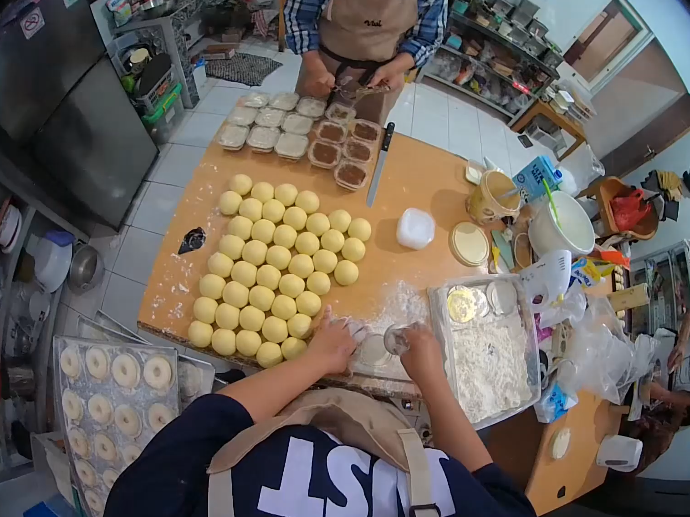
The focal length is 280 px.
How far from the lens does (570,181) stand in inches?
24.81

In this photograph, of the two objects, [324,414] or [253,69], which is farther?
[253,69]

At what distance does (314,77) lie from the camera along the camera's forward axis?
2.202 feet

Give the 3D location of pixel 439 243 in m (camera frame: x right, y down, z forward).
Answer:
(0.246, -0.042, 0.700)

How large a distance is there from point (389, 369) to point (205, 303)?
421 mm

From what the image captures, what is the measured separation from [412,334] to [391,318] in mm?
150

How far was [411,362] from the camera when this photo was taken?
440mm

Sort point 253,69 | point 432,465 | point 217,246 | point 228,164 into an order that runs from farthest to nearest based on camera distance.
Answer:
1. point 253,69
2. point 228,164
3. point 217,246
4. point 432,465

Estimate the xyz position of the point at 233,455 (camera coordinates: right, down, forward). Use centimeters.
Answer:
(-9.9, 17.2, 18.7)

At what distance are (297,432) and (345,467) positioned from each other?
58 mm

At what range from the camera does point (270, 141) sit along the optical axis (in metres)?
0.66

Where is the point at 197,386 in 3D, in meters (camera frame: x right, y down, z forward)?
(-0.306, 0.262, 0.479)

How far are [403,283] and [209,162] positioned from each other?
0.59 meters

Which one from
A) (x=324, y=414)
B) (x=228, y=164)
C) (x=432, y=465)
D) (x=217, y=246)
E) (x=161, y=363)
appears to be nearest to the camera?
(x=432, y=465)

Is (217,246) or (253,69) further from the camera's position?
(253,69)

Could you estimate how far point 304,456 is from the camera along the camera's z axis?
7.77 inches

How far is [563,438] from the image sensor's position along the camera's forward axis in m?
0.55

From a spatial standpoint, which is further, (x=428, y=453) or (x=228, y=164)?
(x=228, y=164)

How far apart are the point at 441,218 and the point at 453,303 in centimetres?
24.1

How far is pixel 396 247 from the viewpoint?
67.4 centimetres

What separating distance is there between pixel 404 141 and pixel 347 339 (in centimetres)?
60.1

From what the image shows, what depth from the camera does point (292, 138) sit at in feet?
2.19

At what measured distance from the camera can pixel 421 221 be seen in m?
0.64
